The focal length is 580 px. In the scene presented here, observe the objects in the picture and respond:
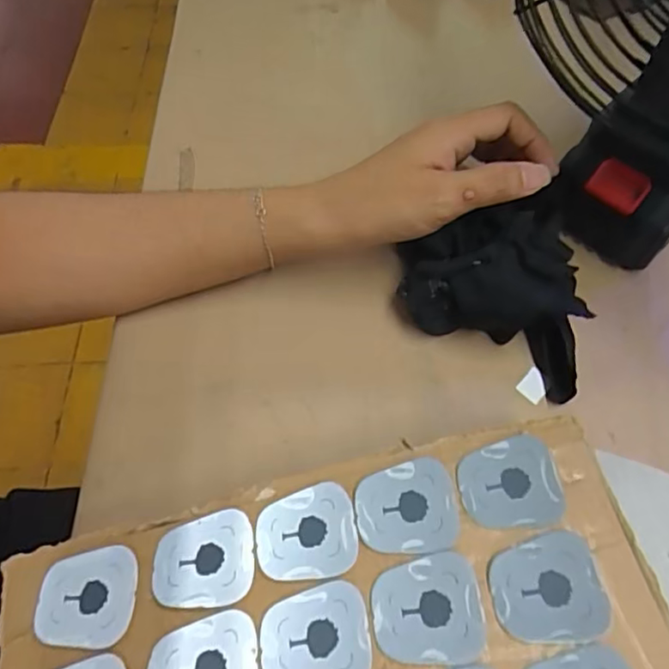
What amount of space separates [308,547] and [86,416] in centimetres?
107.6

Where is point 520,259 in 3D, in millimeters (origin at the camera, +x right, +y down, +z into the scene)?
(93, -38, 282)

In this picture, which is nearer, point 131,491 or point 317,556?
point 317,556

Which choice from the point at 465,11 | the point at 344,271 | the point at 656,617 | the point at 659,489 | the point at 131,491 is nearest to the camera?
the point at 656,617

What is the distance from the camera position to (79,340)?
3.770 feet

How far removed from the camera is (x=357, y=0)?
47.6cm

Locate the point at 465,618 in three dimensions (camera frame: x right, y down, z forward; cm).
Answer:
(4.6, 9.8, 21.2)

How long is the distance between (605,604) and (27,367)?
3.841 feet

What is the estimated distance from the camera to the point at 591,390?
30.6 centimetres

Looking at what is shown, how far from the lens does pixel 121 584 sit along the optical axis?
0.238m

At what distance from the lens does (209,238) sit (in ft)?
1.001

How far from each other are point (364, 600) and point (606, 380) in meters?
0.179

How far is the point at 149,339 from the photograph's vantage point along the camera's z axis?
0.330m

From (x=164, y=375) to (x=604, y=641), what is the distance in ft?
0.761

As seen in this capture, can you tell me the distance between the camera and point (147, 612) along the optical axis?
9.12 inches

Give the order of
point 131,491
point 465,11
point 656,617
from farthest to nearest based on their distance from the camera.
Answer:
point 465,11, point 131,491, point 656,617

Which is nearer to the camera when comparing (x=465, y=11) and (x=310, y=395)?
(x=310, y=395)

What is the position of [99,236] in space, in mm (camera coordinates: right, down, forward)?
(-122, -52, 301)

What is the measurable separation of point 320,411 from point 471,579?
0.120 m

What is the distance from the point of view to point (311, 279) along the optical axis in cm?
33.9

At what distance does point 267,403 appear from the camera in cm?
31.3

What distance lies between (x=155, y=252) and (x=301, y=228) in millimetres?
79
